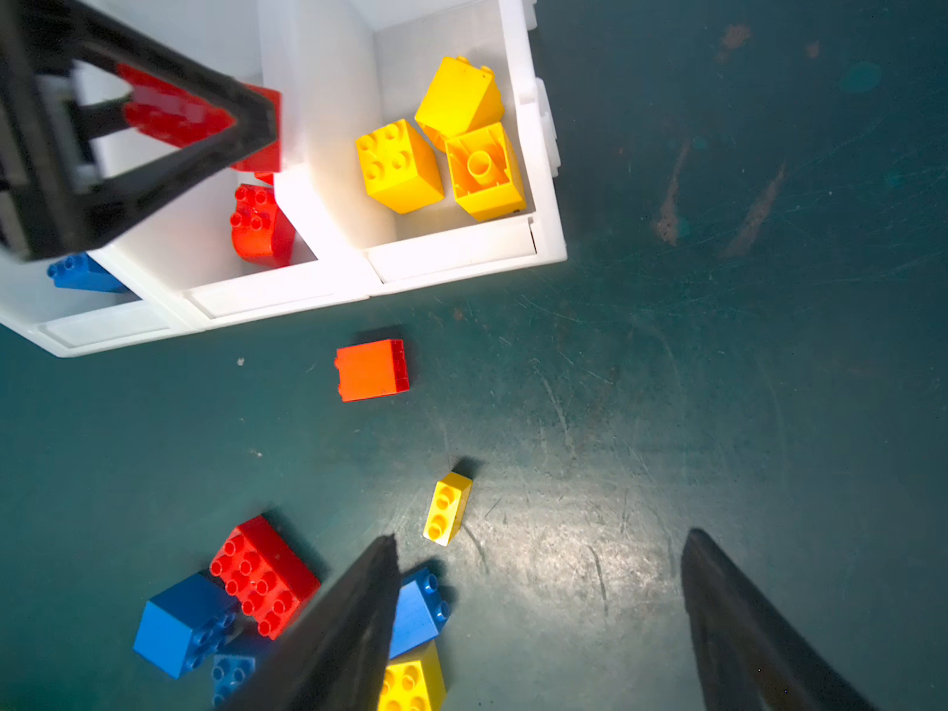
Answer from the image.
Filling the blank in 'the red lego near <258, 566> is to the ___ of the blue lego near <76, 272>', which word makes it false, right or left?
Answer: Left
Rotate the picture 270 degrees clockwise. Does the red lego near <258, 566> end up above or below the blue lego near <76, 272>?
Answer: Above
